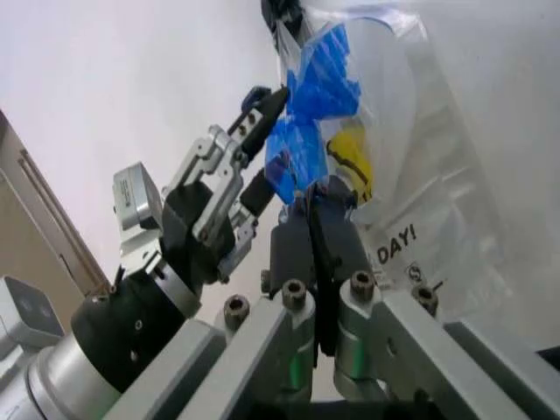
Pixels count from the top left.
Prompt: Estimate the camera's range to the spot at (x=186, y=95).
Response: It's 54.0 cm away.

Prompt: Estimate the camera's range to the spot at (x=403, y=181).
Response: It's 40.9 cm away.

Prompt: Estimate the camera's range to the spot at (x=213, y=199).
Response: It's 19.1 cm away.

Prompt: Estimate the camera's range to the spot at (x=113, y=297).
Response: It's 19.3 cm away.

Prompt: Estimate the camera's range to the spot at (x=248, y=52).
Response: It's 46.5 cm away.

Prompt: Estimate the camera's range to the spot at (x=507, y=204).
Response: It's 37.7 cm away.

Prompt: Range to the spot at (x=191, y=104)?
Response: About 54.2 cm.

